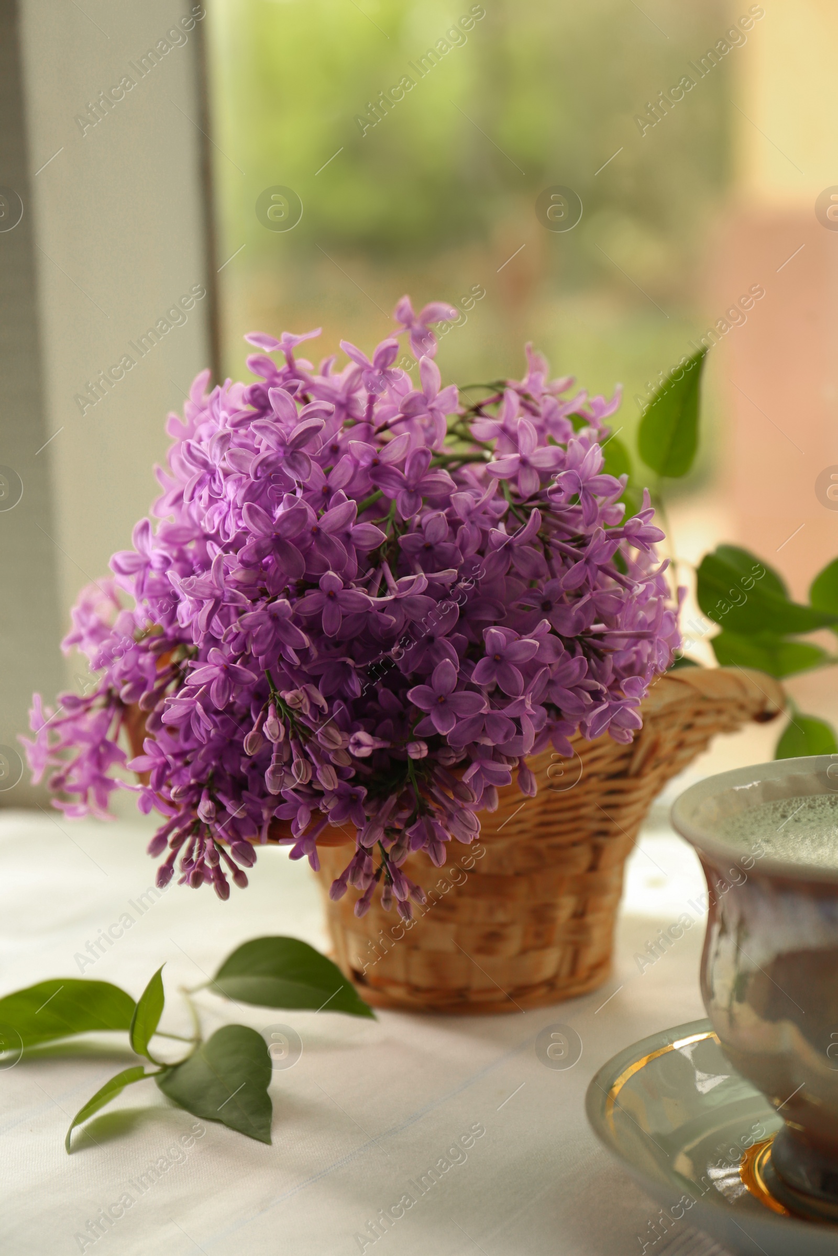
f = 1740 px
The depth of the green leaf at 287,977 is fifty-four centimetres.
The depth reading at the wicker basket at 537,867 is fifty-three centimetres.
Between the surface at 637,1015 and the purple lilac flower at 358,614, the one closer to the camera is the purple lilac flower at 358,614.
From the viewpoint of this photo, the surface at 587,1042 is fifty-three centimetres away.
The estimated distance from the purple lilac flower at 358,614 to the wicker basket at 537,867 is twelve centimetres.
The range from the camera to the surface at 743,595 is fifty-nine centimetres.
